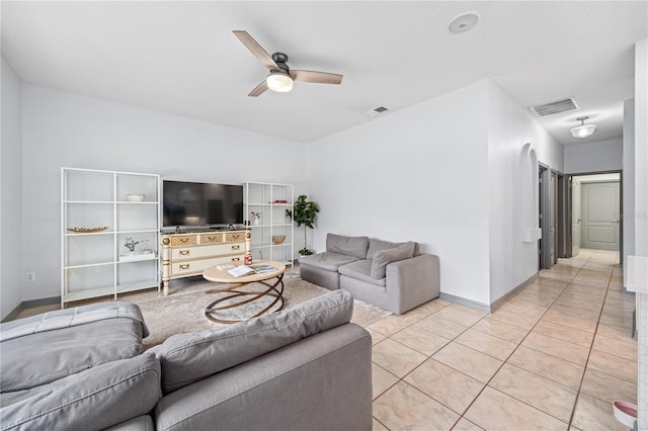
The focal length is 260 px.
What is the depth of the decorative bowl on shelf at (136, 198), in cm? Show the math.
Edge pixels: (126, 198), (144, 198)
Real span ≈ 27.7 cm
Span in the image = 144 - 126 = 18 px
Distance from the camera = focal length · real span / span in the image = 260 · 27.7 / 18 = 400.1 cm
